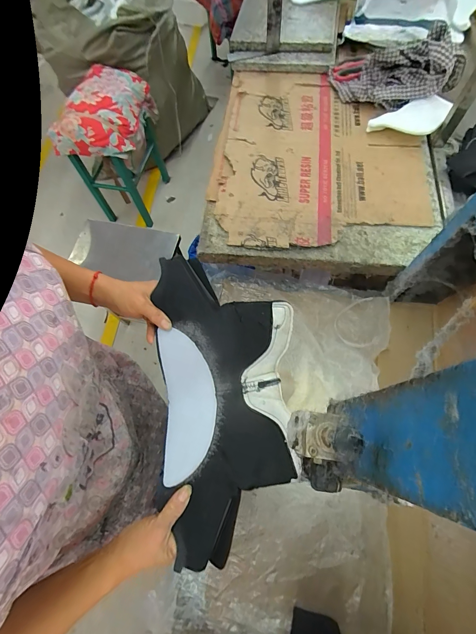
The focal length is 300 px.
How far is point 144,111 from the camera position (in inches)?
50.07

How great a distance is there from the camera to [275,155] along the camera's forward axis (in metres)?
0.74

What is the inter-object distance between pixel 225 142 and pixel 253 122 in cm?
9.9

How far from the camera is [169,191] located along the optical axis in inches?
63.88

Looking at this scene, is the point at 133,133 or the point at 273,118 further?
the point at 133,133

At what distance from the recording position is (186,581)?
517 millimetres

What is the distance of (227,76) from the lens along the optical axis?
1.89m

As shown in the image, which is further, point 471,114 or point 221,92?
point 221,92

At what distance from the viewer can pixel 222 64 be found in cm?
191.1

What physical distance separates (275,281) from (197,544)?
20.96 inches

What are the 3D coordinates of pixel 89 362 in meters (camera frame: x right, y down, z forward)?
(-0.166, 0.051, 0.337)

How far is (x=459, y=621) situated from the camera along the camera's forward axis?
0.43 metres

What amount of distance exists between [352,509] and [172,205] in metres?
1.54

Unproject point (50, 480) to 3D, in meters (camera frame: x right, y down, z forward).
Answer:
(-0.148, 0.128, 0.237)

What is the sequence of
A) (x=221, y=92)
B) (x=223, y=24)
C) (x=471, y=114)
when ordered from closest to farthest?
(x=471, y=114), (x=223, y=24), (x=221, y=92)

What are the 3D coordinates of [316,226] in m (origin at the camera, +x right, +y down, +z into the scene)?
(0.170, -0.196, 0.652)

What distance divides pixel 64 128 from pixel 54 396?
1.27m

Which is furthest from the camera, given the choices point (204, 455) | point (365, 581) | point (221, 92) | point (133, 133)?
point (221, 92)

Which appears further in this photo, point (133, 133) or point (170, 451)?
point (133, 133)

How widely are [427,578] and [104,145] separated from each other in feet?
4.86

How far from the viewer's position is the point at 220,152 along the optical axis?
0.76 m

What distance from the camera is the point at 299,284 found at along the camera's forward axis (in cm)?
71.9

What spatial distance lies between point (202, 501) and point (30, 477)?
0.22m
